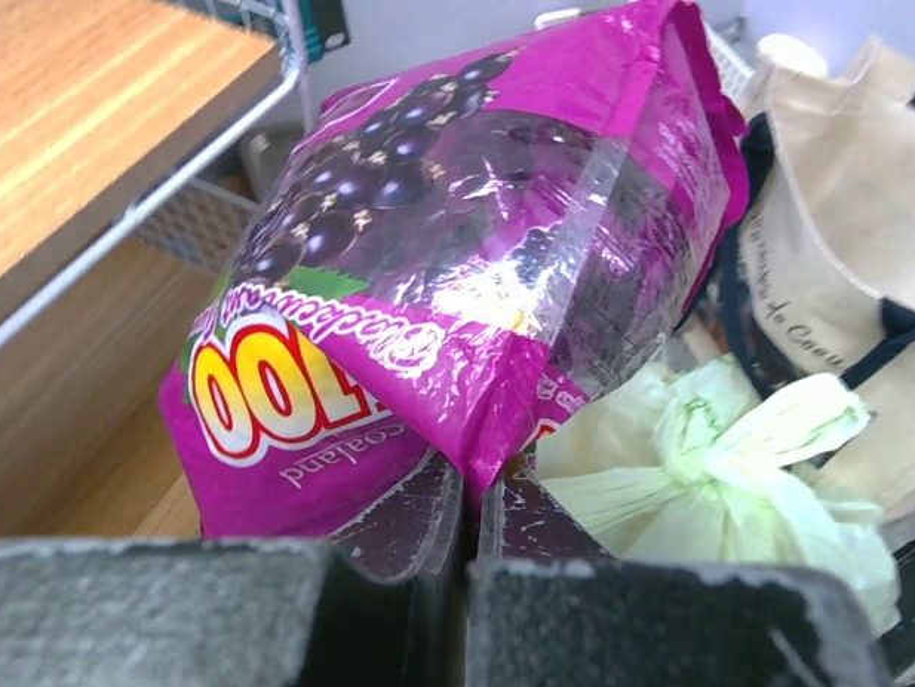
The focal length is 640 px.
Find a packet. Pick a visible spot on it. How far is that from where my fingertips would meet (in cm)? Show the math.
Where the fingertips would meet: pixel (486, 435), depth: about 14.9 cm
Packet: pixel (507, 193), depth: about 12.4 cm
Ahead = object depth - fingertip depth = 12.4 - 14.9 = -2.5 cm
Right of the fingertips: about 0.5 cm
Down from the fingertips: about -5.0 cm
Total distance = sqrt(ahead^2 + right^2 + down^2) = sqrt((-2.5)^2 + 0.5^2 + (-5.0)^2) = 5.6 cm
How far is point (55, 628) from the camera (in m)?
0.031
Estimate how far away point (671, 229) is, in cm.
13.8
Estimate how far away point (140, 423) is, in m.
0.296
